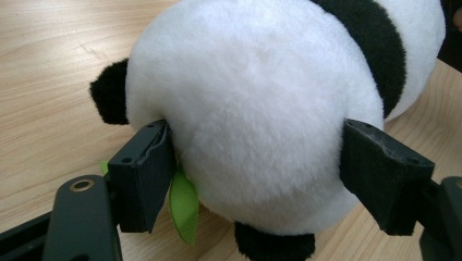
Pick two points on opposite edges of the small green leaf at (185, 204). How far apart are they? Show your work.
True span ≈ 1.1 cm
Opposite edges: (169, 204), (198, 204)
Apparent span = 198 − 169 = 29 px
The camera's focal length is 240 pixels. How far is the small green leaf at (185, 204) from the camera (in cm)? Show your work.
Depth = focal length × true span ÷ apparent span = 240 × 1.1 ÷ 29 = 9.1 cm
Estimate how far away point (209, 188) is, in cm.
8.9
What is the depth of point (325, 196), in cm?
8.4
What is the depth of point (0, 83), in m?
0.170
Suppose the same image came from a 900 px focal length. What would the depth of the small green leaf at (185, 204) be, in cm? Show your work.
Depth = focal length × true span ÷ apparent span = 900 × 1.1 ÷ 29 = 34.1 cm
